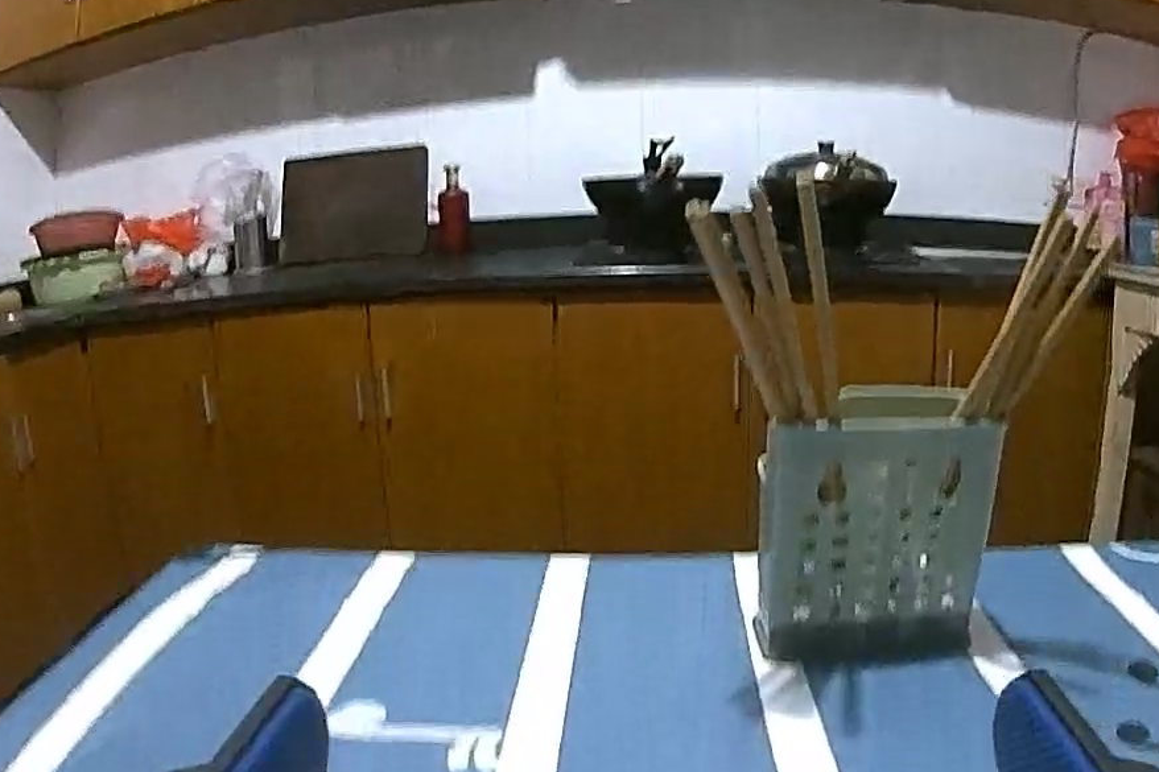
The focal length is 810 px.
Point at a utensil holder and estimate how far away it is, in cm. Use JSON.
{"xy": [875, 502], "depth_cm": 42.4}
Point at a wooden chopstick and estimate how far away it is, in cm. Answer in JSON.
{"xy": [706, 228], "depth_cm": 34.9}
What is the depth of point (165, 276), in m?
1.87
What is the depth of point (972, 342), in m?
1.57
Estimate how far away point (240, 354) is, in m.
1.55
